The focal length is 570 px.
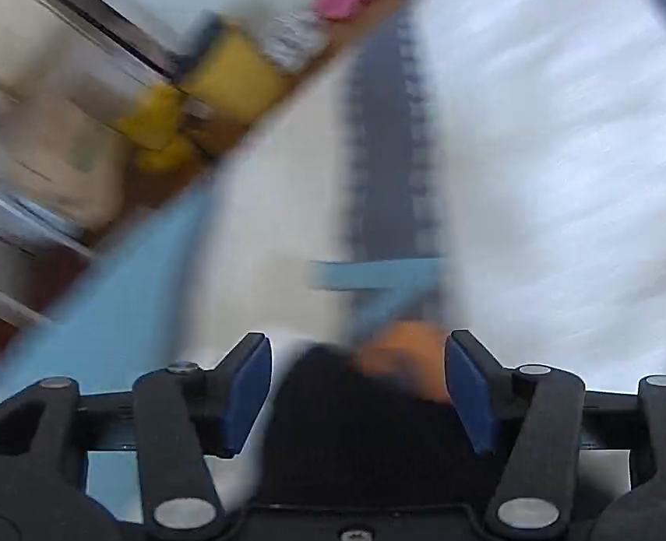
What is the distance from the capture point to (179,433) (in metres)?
0.078

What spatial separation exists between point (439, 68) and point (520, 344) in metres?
0.170

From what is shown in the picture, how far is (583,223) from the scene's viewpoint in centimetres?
19.1

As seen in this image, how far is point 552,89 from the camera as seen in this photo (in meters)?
0.229

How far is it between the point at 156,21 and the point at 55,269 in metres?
0.866

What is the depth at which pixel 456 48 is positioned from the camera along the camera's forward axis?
292mm

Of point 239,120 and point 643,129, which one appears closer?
point 643,129

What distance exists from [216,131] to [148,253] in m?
1.271

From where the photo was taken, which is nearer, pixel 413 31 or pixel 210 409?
pixel 210 409

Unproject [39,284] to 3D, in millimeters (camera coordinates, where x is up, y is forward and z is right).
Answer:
(-65, 1748, -973)

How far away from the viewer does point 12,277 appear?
1.857 m

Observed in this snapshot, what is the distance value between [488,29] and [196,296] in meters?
0.235

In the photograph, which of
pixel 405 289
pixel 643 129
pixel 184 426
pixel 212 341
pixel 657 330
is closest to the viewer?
pixel 184 426

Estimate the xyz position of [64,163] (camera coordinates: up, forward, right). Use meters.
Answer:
(0.290, 1.501, -0.768)

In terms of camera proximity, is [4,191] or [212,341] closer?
[212,341]

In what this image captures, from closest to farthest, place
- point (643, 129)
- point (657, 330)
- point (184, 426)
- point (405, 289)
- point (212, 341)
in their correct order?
point (184, 426) → point (657, 330) → point (643, 129) → point (405, 289) → point (212, 341)

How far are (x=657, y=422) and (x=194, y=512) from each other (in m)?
0.065

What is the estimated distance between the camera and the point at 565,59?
0.231m

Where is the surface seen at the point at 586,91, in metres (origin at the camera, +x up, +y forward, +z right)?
(0.072, 0.214, 0.105)

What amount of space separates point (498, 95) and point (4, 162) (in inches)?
71.03

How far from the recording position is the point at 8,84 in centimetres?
173.4

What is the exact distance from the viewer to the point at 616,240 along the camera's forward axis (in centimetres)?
17.9

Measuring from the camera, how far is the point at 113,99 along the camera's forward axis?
1.713m
